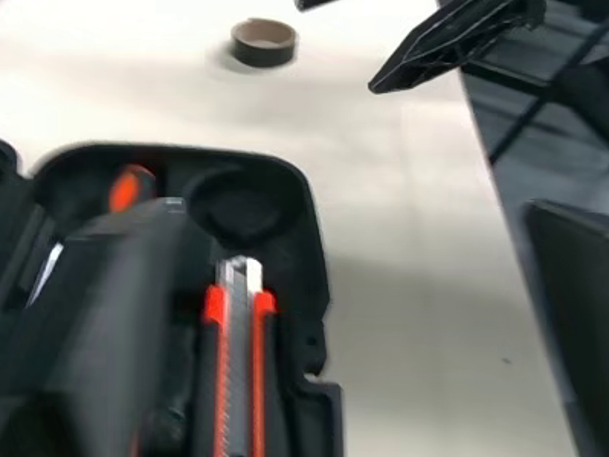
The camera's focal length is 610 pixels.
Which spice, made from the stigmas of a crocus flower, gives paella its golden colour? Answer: Saffron
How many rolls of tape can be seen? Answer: One
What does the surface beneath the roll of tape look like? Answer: It is a plain, pale, off-white tabletop.
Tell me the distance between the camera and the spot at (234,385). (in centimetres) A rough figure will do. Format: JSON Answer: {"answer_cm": 21}
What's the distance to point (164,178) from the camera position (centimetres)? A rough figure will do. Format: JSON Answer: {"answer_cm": 30}
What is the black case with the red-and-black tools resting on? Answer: A pale tabletop
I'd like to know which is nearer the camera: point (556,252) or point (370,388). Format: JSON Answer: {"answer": "point (556,252)"}
